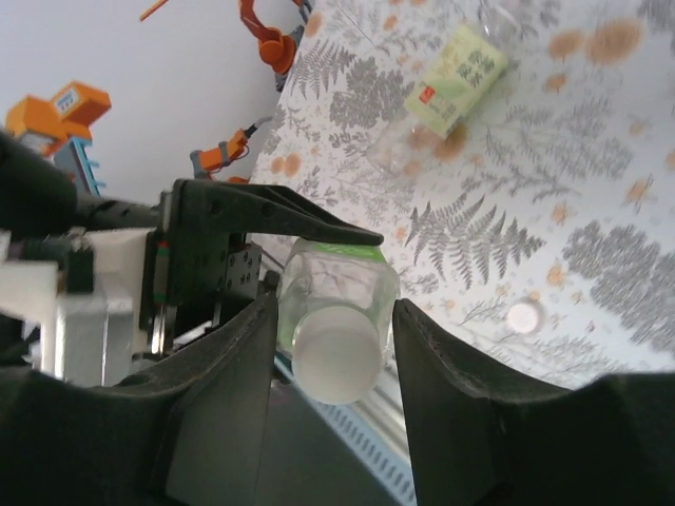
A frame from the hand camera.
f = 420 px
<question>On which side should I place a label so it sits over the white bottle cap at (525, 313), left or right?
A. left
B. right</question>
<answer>B</answer>
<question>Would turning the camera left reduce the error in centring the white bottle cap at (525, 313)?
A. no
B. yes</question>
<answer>A</answer>
